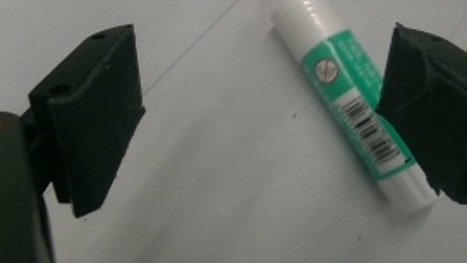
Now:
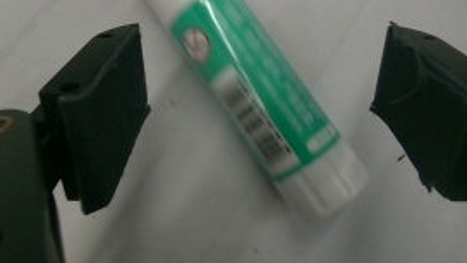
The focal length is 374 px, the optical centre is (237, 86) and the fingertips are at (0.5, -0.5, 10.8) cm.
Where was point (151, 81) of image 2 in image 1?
[276, 99]
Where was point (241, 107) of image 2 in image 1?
[360, 119]
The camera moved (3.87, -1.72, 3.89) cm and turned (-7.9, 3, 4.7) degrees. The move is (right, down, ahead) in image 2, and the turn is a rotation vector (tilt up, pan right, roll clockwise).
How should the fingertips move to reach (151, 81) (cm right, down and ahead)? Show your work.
In image 1: (276, 99)
Lens distortion: small
Corrected for the turn = (276, 99) rotated by (7.9, -3, -4.7) degrees = (255, 45)
Disparity in x = 255 − 151 = 104 px
Pixels from centre = 255 − 237 = 18 px
Depth = (focal length × move right − pixels from centre × move ahead) / disparity = (374 × 3.87 − 18 × 3.89) / 104 = (1447.38 − 70.02) / 104 = 1377.36 / 104 = 13.2 cm
Right of the camera = (x − centre x) × depth / focal length = (151 − 237) × 13.2 / 374 = -3.0 cm
Down from the camera = (y − centre y) × depth / focal length = (81 − 86) × 13.2 / 374 = -0.2 cm
From the fingertips = (right, down, depth) − fingertips = (-3.0, -0.2, 13.2) − (0.5, -0.5, 10.8) = (-3.5, 0.3, 2.4) cm
Between the fingers? no
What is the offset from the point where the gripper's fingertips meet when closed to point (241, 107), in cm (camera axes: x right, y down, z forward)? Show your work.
In image 1: (360, 119)
Lens distortion: small
Corrected for the turn = (360, 119) rotated by (7.9, -3, -4.7) degrees = (339, 58)
Disparity in x = 339 − 241 = 98 px
Pixels from centre = 339 − 237 = 102 px
Depth = (focal length × move right − pixels from centre × move ahead) / disparity = (374 × 3.87 − 102 × 3.89) / 98 = (1447.38 − 396.78) / 98 = 1050.6 / 98 = 10.7 cm
Right of the camera = (x − centre x) × depth / focal length = (241 − 237) × 10.7 / 374 = 0.1 cm
Down from the camera = (y − centre y) × depth / focal length = (107 − 86) × 10.7 / 374 = 0.6 cm
From the fingertips = (right, down, depth) − fingertips = (0.1, 0.6, 10.7) − (0.5, -0.5, 10.8) = (-0.4, 1.1, -0.1) cm
Between the fingers? maybe
